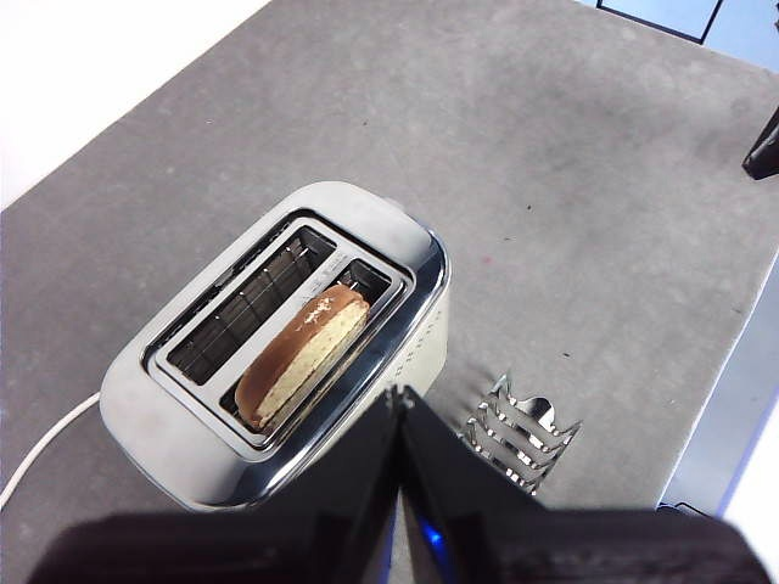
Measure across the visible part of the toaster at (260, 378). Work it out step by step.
True size ≈ 25.0 cm
Edges: (149, 478), (427, 228)
Size in pixels = √((427 − 149)² + (478 − 228)²) = 374 px
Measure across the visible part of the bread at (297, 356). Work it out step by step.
True size ≈ 9.9 cm
Edges: (241, 416), (357, 293)
Size in pixels = √((357 − 241)² + (416 − 293)²) = 169 px
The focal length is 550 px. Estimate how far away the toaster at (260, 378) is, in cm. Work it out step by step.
Depth = focal length × true size / size in pixels = 550 × 25.0 / 374 = 36.8 cm
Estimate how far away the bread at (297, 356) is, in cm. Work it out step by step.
Depth = focal length × true size / size in pixels = 550 × 9.9 / 169 = 32.2 cm
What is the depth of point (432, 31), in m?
0.815
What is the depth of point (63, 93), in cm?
68.7
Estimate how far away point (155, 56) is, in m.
0.769
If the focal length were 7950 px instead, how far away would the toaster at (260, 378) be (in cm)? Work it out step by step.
Depth = focal length × true size / size in pixels = 7950 × 25.0 / 374 = 531.4 cm
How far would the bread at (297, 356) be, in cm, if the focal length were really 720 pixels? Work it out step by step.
Depth = focal length × true size / size in pixels = 720 × 9.9 / 169 = 42.2 cm
